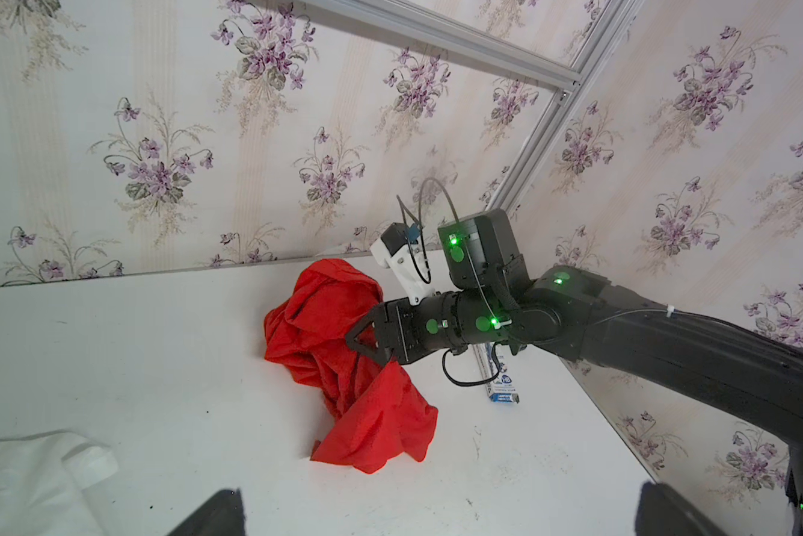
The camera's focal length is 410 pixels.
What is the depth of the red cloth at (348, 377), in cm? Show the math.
Actual size ≈ 23.8 cm
Opposite edges: (301, 274), (386, 460)
Size in the image = sqrt((386 - 301)^2 + (460 - 274)^2) = 205 px
Distance = focal length * actual size / size in the image = 410 * 23.8 / 205 = 47.6 cm
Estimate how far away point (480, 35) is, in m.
0.583
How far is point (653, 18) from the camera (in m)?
0.705
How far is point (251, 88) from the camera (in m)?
0.515
